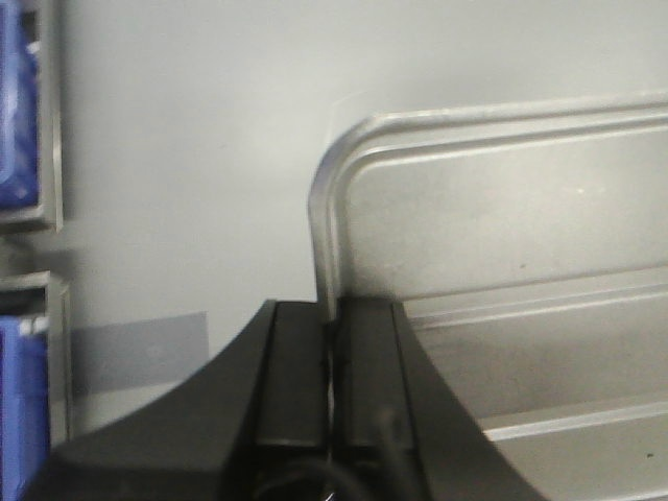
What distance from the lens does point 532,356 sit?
0.458 ft

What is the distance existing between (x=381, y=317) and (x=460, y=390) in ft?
0.155

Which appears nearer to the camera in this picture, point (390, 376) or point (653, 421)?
point (390, 376)

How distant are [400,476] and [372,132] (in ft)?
0.262

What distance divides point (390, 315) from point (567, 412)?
0.068m

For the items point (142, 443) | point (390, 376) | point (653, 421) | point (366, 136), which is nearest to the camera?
point (142, 443)

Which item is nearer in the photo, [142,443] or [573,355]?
[142,443]

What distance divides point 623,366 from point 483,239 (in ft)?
0.187

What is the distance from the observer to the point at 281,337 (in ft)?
0.328

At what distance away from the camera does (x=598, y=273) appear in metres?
0.140

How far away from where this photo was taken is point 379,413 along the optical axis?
0.259 ft

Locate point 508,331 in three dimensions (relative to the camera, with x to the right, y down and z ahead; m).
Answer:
(0.049, 0.027, 0.137)

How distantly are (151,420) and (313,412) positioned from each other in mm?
25

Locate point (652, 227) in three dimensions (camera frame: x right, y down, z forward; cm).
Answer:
(8.9, 0.0, 14.0)

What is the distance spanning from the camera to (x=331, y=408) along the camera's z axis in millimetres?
84

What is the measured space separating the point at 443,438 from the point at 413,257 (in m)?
0.063

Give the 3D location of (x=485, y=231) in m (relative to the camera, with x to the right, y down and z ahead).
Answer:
(0.042, 0.001, 0.132)

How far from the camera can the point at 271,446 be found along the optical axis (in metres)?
0.075

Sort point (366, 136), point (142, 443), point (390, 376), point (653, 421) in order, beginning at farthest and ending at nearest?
point (653, 421)
point (366, 136)
point (390, 376)
point (142, 443)

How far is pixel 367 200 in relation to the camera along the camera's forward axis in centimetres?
12.6

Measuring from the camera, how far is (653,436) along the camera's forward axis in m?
0.147

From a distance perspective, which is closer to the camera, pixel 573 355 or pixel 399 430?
pixel 399 430

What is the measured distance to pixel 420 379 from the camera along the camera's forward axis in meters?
0.086
